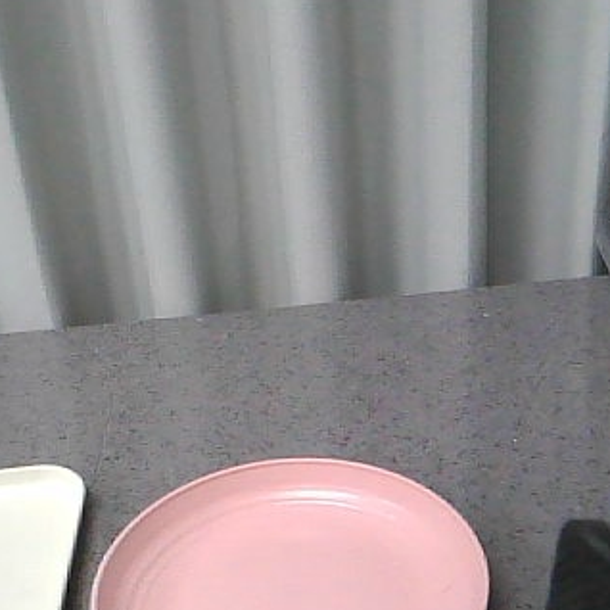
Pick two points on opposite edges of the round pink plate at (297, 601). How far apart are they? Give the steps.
True size ≈ 19.0 cm
Endpoints: (91, 601), (486, 601)
Apparent size = 486 - 91 = 395 px
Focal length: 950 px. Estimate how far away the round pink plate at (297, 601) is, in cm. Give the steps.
Depth = focal length × true size / apparent size = 950 × 19.0 / 395 = 45.7 cm
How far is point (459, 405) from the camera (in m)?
0.652
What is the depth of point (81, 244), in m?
0.820
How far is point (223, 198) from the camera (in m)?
0.803
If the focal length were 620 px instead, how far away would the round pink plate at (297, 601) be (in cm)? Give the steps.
Depth = focal length × true size / apparent size = 620 × 19.0 / 395 = 29.8 cm
